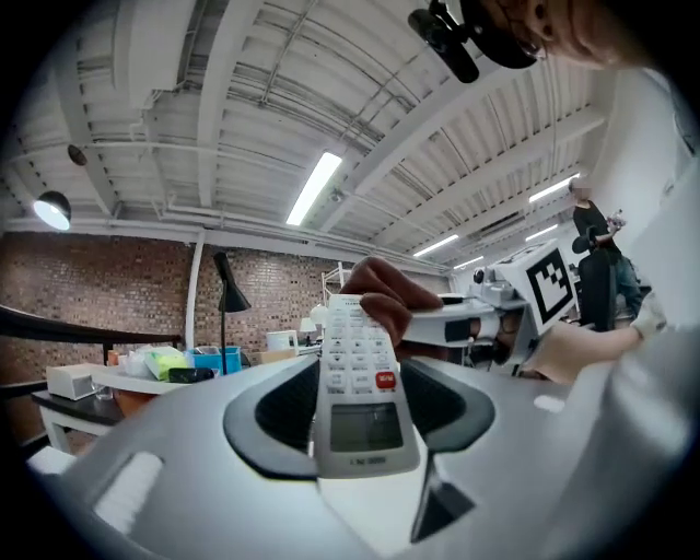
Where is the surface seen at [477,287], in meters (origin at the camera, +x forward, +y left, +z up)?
(0.166, -0.143, -0.013)

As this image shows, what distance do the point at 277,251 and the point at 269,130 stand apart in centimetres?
186.5

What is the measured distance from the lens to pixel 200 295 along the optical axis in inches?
72.08

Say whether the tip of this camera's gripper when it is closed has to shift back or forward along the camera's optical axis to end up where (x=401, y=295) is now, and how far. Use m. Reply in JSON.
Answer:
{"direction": "forward", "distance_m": 0.044}

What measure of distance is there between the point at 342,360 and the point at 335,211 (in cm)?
255.0

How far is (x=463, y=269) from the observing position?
521.9cm

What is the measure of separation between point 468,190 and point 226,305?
3411mm

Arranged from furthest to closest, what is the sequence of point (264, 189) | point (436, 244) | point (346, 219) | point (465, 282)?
point (465, 282)
point (436, 244)
point (346, 219)
point (264, 189)

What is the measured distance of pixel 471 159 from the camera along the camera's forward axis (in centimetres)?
192.2

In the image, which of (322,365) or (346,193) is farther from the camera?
(346,193)

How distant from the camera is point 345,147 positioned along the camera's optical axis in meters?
1.730

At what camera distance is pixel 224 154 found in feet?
3.651

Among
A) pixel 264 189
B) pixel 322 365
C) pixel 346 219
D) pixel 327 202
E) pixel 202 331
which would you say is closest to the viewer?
pixel 322 365

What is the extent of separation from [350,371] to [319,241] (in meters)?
3.074

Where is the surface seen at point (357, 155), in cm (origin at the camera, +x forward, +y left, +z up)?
(187.5, -4.1, 156.6)

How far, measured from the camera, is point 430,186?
99.37 inches

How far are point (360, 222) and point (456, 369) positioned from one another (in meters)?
3.471

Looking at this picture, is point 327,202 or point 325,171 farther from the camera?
point 327,202

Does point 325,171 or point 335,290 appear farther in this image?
point 335,290

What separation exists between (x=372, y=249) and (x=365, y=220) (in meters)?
0.770

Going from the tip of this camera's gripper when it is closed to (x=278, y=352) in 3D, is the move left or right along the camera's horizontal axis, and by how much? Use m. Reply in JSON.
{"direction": "left", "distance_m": 0.255}

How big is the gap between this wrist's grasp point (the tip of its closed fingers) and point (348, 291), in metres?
0.071

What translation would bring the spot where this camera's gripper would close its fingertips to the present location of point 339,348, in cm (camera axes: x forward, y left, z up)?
(-0.2, 1.8, 0.4)

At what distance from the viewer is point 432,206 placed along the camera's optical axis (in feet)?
9.354

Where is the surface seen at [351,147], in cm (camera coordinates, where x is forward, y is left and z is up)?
(174.1, 2.9, 159.6)

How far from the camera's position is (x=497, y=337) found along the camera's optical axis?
11.9 cm

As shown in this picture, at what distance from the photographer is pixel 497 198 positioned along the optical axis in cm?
279.5
